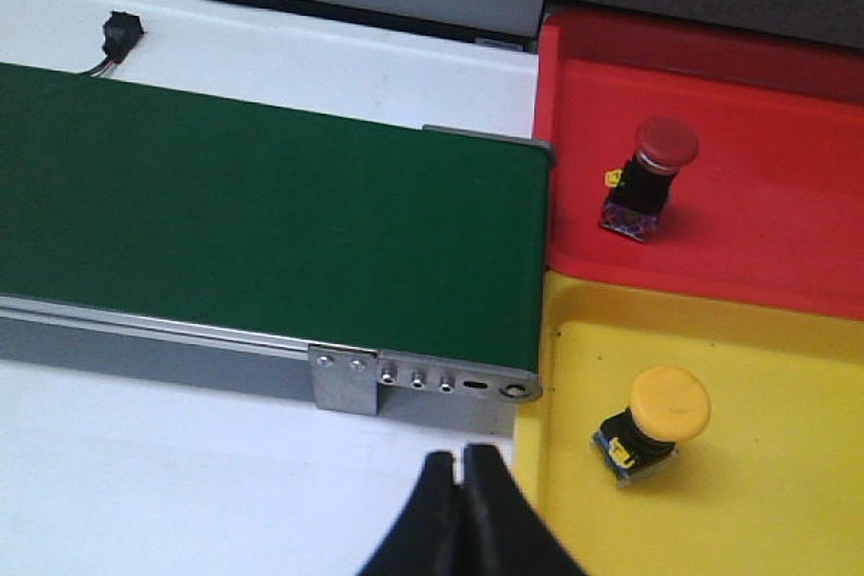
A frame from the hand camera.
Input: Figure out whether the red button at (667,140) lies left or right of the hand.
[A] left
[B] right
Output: [B] right
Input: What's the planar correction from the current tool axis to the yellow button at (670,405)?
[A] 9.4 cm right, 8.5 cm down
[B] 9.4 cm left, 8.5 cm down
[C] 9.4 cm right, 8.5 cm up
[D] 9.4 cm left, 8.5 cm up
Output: [A] 9.4 cm right, 8.5 cm down
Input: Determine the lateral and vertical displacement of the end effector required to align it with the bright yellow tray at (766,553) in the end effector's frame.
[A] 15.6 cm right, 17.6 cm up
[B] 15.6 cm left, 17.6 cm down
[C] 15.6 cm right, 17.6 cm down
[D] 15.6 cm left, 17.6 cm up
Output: [C] 15.6 cm right, 17.6 cm down
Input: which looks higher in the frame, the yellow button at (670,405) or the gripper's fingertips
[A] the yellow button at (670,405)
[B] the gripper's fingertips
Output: [A] the yellow button at (670,405)
